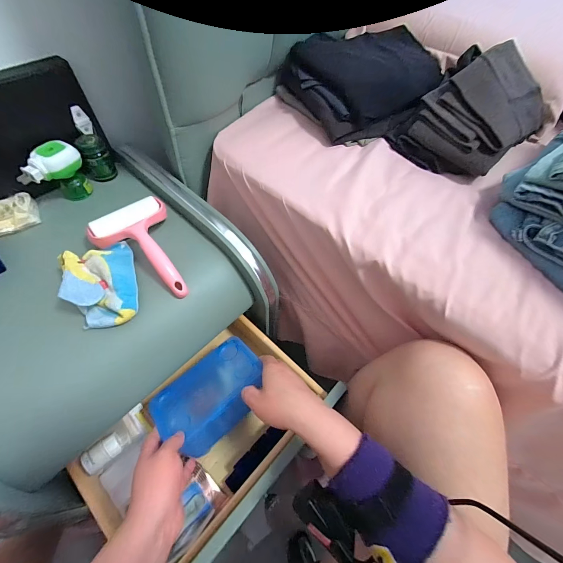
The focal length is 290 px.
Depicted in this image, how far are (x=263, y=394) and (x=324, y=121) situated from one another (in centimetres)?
40.0

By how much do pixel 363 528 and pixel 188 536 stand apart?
26.9cm

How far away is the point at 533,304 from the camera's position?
321mm

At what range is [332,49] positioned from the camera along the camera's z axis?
49.2cm

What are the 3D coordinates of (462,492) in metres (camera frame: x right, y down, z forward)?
(0.181, 0.211, 0.289)

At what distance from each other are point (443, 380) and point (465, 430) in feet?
0.17

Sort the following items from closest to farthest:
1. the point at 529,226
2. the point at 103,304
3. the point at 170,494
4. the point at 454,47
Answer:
the point at 170,494 → the point at 529,226 → the point at 103,304 → the point at 454,47

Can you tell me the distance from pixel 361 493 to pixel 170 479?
191 millimetres

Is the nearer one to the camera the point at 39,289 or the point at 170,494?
the point at 170,494

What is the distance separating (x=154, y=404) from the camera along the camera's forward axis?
43.4 centimetres

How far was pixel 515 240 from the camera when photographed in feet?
1.17

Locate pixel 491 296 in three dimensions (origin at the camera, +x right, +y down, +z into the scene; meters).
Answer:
(0.237, 0.017, 0.326)

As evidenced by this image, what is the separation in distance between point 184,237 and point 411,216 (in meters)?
0.36

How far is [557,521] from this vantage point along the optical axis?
0.39 metres

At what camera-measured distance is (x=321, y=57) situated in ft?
1.61

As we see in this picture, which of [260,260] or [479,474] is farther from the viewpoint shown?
[260,260]

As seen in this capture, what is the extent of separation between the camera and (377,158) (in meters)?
0.45

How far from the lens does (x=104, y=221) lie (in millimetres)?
432

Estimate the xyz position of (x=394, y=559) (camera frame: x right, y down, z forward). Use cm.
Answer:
(9.7, 24.0, 24.9)

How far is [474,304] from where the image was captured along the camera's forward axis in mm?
326

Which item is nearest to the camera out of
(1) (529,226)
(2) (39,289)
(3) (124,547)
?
(3) (124,547)

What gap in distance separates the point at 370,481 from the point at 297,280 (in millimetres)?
313

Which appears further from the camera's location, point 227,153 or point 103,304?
point 227,153
